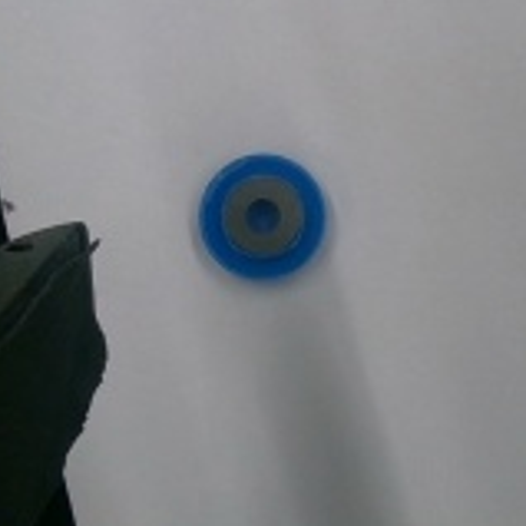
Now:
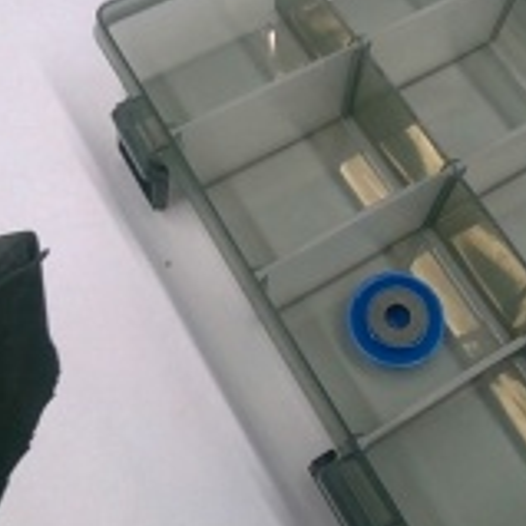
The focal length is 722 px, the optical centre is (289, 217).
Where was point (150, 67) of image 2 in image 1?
out of view
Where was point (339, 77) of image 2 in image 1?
out of view
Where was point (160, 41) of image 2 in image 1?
out of view
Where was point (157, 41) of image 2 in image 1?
out of view
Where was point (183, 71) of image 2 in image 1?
out of view
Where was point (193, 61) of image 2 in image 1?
out of view
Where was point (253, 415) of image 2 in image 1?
out of view
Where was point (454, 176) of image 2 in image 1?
out of view
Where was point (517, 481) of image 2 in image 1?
out of view
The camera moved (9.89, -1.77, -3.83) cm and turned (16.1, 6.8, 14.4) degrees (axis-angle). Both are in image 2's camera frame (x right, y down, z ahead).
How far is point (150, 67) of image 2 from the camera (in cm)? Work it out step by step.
Match in image 1: out of view, so can't triangulate
Depth by eye ≈ 25.4 cm
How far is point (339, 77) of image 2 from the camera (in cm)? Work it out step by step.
Match in image 1: out of view, so can't triangulate
Depth by eye ≈ 22.3 cm
